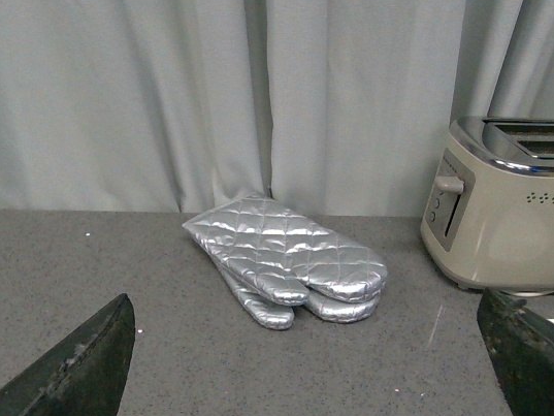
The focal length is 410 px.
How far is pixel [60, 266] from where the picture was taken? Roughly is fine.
54 cm
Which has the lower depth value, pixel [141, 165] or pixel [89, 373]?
pixel [89, 373]
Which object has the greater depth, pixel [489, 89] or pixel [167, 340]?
pixel [489, 89]
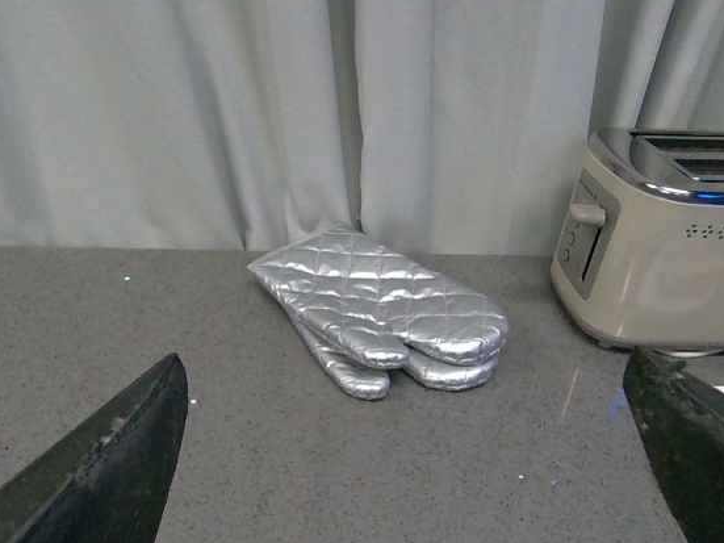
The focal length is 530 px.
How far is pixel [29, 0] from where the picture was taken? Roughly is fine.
52 cm
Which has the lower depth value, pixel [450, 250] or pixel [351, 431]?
pixel [351, 431]
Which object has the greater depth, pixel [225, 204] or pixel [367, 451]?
pixel [225, 204]
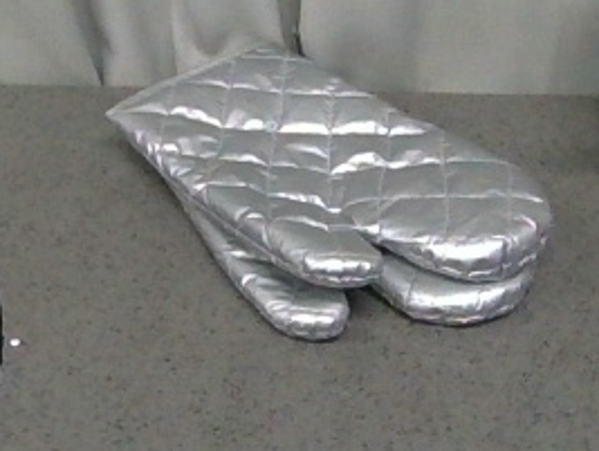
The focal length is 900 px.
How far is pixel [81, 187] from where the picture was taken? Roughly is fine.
58 cm
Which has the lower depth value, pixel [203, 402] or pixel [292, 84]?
pixel [203, 402]
